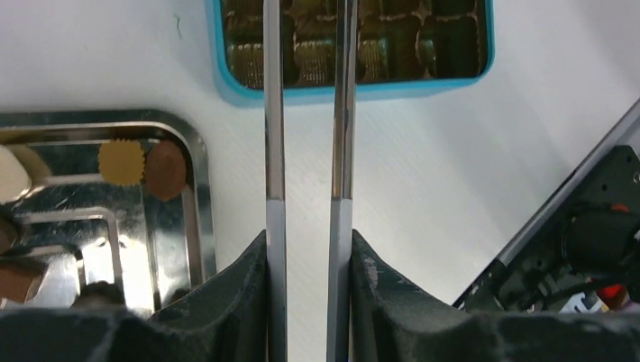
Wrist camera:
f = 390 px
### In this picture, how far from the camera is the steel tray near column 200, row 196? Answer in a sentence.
It's about 25.9 cm away.

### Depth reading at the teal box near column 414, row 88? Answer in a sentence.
It's 25.6 cm away.

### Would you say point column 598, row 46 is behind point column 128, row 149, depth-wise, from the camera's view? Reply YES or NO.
YES

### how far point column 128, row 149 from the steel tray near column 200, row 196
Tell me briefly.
roughly 5.3 cm

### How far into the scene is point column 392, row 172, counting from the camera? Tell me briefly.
Approximately 31.3 cm.

